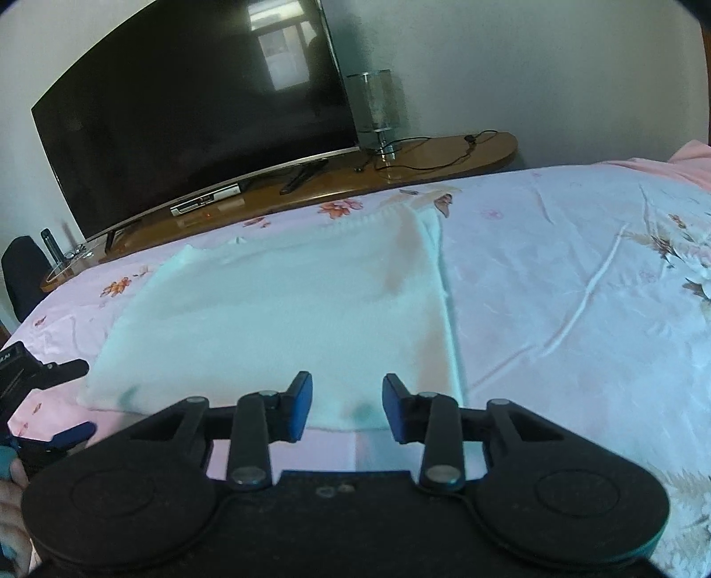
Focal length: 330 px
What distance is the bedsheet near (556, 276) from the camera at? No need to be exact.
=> 0.23 meters
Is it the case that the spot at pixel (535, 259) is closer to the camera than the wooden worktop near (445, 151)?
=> yes
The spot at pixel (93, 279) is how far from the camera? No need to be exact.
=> 0.49 meters
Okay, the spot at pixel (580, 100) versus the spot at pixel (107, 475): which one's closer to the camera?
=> the spot at pixel (107, 475)
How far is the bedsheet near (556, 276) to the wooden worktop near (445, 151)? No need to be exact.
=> 0.70 meters
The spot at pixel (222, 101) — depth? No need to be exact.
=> 0.71 meters
